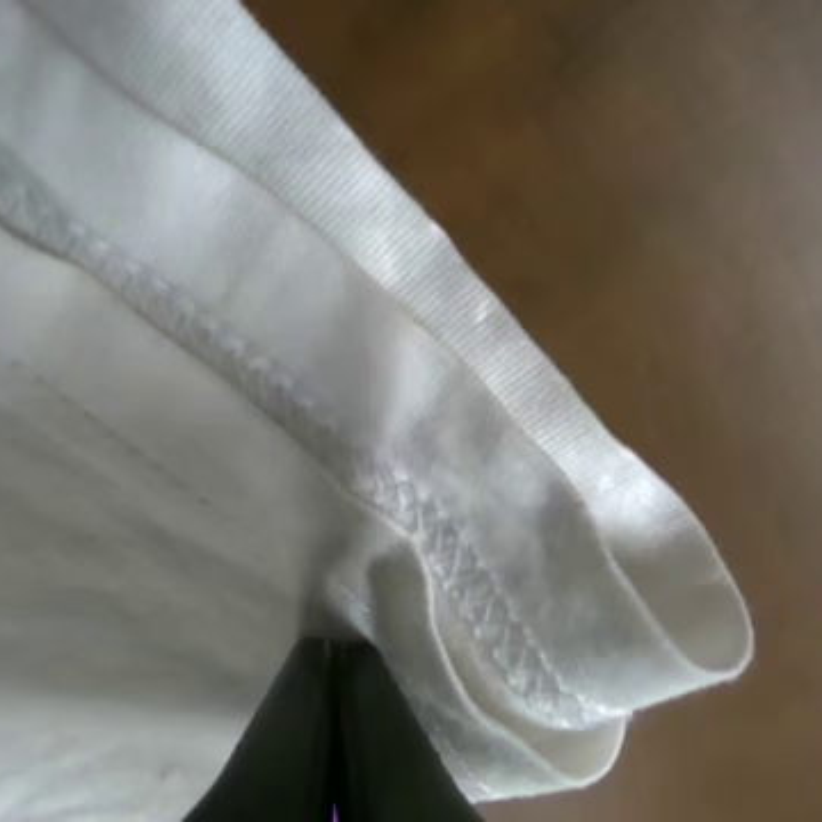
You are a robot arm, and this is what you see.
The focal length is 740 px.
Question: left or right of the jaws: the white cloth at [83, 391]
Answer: left

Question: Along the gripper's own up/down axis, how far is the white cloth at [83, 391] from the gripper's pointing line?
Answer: 4.0 cm up

